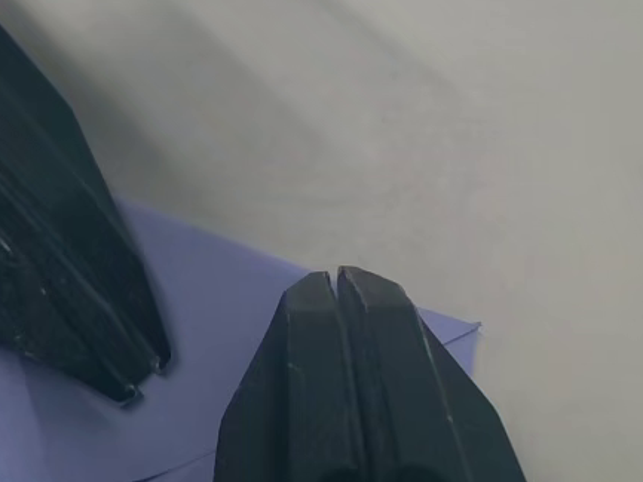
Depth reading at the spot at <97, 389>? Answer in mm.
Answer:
approximately 81 mm
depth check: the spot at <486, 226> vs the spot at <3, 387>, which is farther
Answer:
the spot at <486, 226>
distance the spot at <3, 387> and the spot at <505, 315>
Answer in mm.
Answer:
approximately 92 mm
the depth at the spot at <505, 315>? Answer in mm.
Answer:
approximately 119 mm
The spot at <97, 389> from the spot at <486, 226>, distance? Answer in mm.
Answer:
approximately 87 mm
